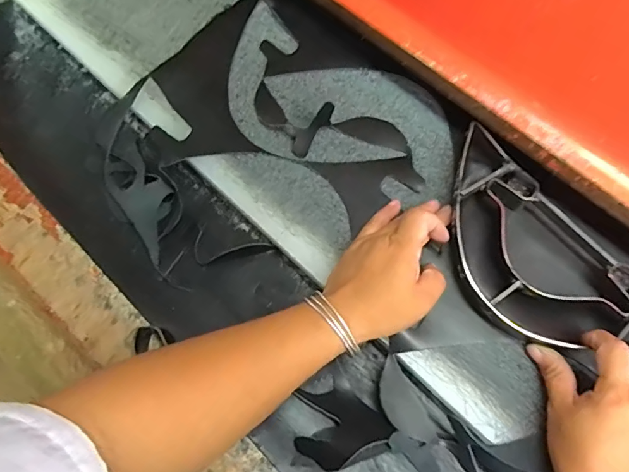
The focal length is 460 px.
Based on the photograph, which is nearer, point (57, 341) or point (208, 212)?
point (57, 341)

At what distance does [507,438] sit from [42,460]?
0.332 m

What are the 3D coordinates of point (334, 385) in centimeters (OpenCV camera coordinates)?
(1.9, 14.0, 43.8)

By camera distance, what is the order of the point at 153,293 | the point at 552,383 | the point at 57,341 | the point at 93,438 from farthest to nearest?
1. the point at 153,293
2. the point at 57,341
3. the point at 552,383
4. the point at 93,438

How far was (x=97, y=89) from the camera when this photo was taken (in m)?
0.564

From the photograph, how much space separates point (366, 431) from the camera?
0.415 meters

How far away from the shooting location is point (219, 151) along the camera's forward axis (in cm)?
48.5

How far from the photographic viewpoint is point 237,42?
0.528 meters

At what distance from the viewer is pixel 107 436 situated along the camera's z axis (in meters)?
0.293

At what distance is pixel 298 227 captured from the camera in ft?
1.493

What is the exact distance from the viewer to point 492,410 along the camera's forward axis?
39.0 centimetres

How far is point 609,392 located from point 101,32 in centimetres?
62.1

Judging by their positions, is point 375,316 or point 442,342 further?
point 442,342

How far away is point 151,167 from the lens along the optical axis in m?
0.514

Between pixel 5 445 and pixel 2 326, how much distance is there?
21.0 cm

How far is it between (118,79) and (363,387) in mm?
424

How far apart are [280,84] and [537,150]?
0.907 ft

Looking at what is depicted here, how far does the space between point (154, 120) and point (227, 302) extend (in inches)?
8.36

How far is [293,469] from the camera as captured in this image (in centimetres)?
40.2

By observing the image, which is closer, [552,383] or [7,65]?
[552,383]

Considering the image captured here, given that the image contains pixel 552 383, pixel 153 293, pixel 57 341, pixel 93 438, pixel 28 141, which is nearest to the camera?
pixel 93 438

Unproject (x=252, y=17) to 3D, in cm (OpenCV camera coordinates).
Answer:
(-7.2, -25.6, 53.5)

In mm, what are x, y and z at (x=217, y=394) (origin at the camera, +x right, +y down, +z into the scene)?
(-67, 110, 328)
